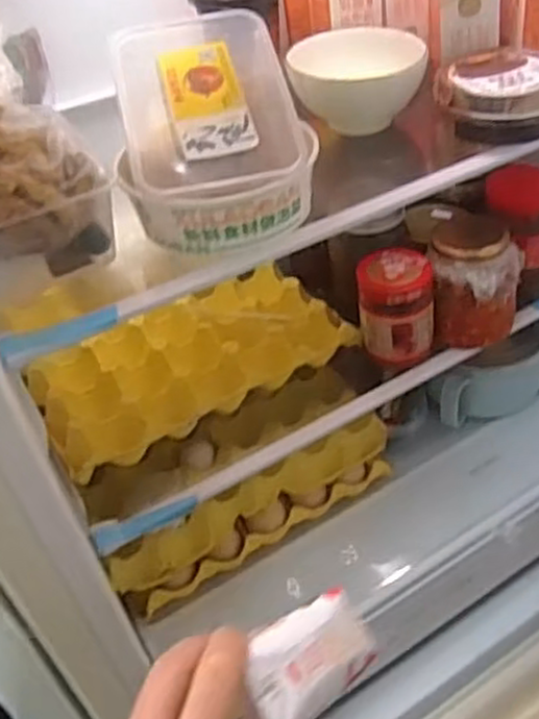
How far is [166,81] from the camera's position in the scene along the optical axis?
22.11 inches

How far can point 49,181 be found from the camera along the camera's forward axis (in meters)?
0.504

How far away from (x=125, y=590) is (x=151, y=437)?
149 mm

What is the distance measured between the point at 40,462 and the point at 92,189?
0.688ft

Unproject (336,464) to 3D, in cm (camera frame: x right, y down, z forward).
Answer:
(6.9, 10.5, 76.7)

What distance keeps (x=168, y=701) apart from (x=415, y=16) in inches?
25.68

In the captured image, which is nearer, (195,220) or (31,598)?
(31,598)

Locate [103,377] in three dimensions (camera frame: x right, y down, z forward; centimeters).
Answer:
(-14.7, 1.6, 71.5)

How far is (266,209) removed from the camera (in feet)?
1.743

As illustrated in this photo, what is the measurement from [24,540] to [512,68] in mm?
535

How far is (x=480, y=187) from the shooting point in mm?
783

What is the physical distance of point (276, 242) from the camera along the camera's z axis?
21.74 inches

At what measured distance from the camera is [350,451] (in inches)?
30.38

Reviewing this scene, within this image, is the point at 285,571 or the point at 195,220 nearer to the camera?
the point at 195,220

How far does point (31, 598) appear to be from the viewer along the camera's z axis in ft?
1.407

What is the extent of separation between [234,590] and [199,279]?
358mm

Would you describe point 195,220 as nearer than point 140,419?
Yes

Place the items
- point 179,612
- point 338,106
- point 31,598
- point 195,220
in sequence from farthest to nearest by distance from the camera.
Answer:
1. point 179,612
2. point 338,106
3. point 195,220
4. point 31,598

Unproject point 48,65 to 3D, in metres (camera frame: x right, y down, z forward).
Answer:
(-0.209, -0.283, 0.767)

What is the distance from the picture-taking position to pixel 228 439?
0.775 meters

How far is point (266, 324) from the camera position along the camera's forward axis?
29.67 inches

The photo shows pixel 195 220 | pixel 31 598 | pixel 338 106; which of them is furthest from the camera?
pixel 338 106

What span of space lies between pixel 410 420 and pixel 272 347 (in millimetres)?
191
